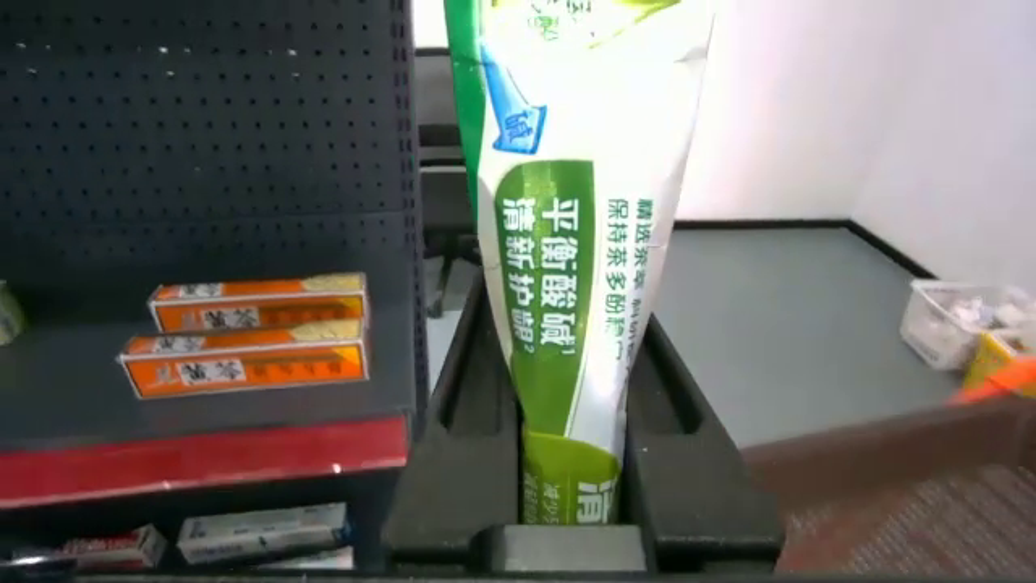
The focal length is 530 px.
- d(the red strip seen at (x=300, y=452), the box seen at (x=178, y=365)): 125 mm
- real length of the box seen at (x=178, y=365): 193 mm
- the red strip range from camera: 440 mm
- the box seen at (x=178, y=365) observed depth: 438 mm
